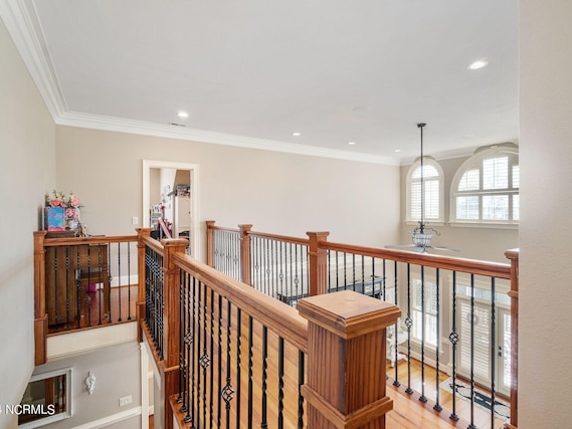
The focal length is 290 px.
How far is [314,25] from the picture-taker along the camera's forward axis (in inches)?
88.7

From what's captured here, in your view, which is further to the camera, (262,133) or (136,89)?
(262,133)

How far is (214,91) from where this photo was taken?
3.44m

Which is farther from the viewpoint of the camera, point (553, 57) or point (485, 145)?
point (485, 145)

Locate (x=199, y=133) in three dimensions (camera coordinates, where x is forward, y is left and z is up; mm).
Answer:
(4991, 1506, 1423)

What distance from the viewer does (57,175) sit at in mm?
3995

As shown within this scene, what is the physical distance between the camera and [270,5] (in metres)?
2.05

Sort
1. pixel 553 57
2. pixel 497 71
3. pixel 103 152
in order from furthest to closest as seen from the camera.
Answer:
pixel 103 152 > pixel 497 71 > pixel 553 57

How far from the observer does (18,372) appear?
2.36m

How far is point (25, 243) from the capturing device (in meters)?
2.61

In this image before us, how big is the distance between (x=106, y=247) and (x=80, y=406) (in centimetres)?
247

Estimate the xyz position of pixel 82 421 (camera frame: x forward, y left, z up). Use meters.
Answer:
(4.05, 2.87, -2.93)

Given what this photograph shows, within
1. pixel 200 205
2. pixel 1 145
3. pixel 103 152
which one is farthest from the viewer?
pixel 200 205

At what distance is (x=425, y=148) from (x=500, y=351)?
15.0ft

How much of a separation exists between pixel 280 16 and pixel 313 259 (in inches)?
84.9

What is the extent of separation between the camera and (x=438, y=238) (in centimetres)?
730

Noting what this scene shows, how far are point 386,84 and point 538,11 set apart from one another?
7.94 feet

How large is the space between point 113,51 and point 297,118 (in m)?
2.52

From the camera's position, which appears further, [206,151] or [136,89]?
[206,151]

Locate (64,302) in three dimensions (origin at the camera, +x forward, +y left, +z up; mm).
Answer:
(3201, 2471, -988)

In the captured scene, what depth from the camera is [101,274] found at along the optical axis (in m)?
3.43

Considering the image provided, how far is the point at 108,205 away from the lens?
431cm

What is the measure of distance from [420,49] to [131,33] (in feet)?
8.21
